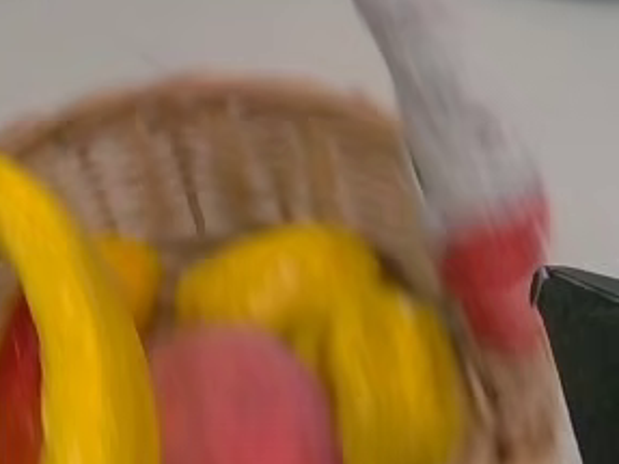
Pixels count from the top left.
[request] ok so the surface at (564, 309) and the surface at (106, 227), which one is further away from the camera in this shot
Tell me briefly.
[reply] The farther one is the surface at (106, 227).
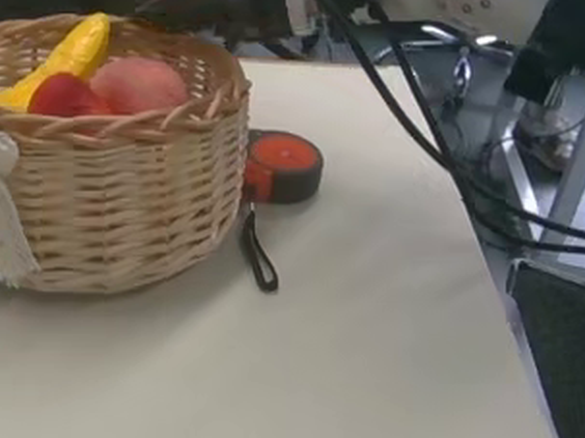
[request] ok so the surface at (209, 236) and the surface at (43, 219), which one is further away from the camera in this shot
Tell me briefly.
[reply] The farther one is the surface at (209, 236).
